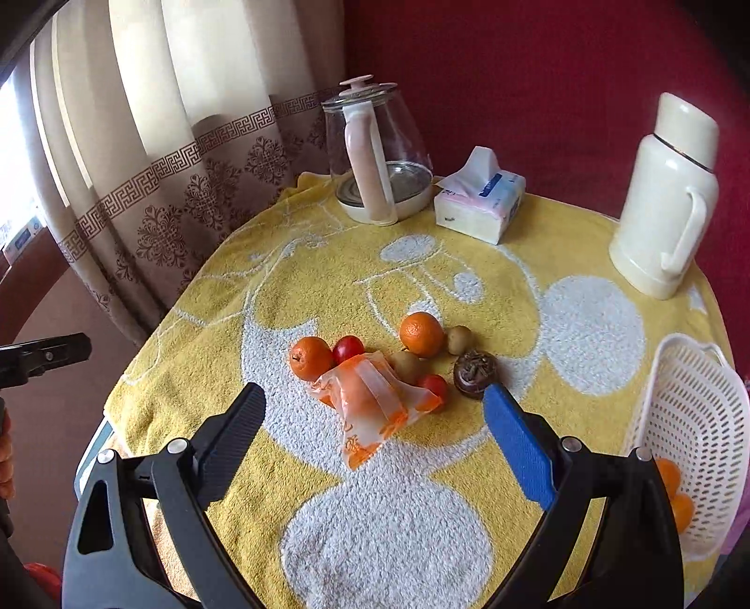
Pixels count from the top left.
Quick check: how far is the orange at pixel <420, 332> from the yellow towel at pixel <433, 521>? 14.9cm
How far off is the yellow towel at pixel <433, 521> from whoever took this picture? 15.9cm
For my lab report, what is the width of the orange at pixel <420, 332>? 4.0cm
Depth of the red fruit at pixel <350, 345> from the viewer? 24.6cm
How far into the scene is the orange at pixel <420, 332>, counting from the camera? 23.0cm
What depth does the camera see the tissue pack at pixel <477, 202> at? 31.5cm
